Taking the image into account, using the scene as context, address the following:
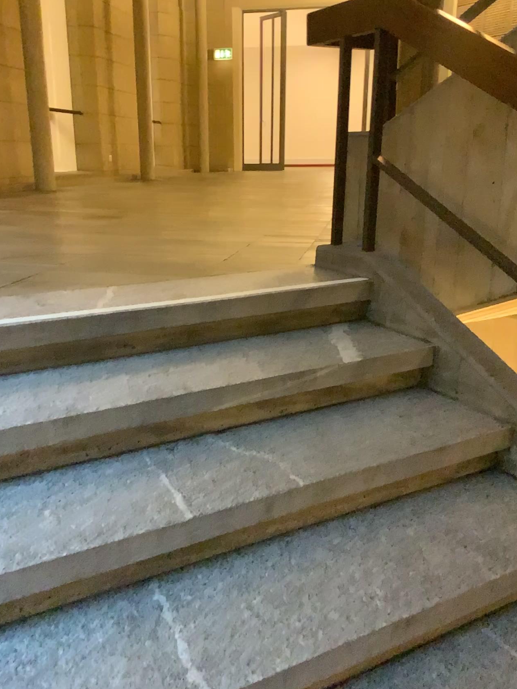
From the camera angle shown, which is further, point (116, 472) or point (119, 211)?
point (119, 211)

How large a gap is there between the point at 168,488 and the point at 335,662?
515mm

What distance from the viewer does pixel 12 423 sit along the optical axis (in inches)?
58.6

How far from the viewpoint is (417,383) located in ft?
7.08

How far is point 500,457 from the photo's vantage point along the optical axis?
76.3 inches

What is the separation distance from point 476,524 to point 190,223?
8.23 ft

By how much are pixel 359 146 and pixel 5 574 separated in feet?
6.68

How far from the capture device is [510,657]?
1432 millimetres

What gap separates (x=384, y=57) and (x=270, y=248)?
3.11 ft

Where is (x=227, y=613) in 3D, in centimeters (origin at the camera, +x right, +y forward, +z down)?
(-6, 132, 55)

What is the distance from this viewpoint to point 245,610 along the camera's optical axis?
52.4 inches

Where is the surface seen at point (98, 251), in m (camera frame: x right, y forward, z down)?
(-0.70, 2.86, -0.41)

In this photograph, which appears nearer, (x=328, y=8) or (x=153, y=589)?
(x=153, y=589)

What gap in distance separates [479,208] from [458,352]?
48cm

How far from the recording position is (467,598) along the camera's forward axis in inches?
57.4

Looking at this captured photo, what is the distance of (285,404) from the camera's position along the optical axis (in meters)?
1.89

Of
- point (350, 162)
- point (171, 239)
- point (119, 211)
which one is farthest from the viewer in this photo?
point (119, 211)

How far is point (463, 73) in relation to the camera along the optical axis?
1.87 metres

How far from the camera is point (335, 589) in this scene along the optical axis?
4.61 feet

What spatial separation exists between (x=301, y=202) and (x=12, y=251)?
2132 millimetres

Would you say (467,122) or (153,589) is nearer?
(153,589)

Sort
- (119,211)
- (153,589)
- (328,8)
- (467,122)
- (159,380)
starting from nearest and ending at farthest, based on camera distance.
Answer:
(153,589), (159,380), (467,122), (328,8), (119,211)

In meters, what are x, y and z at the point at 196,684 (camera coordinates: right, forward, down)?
(-0.11, 1.14, 0.60)
